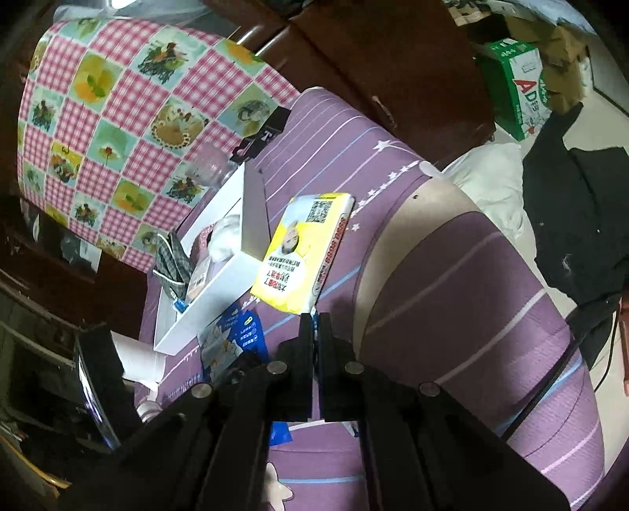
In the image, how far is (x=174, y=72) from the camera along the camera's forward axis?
30.6 cm

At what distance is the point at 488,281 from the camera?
0.328ft

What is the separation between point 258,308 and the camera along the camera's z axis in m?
0.220

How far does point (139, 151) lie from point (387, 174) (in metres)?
0.542

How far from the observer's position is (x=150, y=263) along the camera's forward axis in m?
0.708

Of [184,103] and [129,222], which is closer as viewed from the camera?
[184,103]

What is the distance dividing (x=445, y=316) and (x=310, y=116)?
0.347m

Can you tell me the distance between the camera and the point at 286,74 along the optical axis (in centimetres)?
41.3

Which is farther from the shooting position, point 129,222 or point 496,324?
point 129,222

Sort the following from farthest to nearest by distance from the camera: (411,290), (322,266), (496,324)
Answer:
1. (322,266)
2. (411,290)
3. (496,324)

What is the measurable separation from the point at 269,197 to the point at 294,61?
0.361 metres

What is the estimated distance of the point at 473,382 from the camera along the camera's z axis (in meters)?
0.085

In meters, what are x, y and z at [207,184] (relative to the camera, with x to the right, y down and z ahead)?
(-0.205, -0.146, 0.429)

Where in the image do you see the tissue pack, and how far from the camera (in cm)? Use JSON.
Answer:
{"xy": [302, 252], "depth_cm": 17.8}

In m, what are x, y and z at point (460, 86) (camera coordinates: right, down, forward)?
(0.432, -0.502, 0.464)

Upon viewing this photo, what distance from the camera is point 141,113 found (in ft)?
1.116

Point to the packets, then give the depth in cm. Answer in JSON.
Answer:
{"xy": [232, 338], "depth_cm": 22.0}

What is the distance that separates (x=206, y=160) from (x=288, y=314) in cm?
35.6

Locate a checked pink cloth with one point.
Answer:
(118, 118)

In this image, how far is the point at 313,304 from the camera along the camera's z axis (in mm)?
169
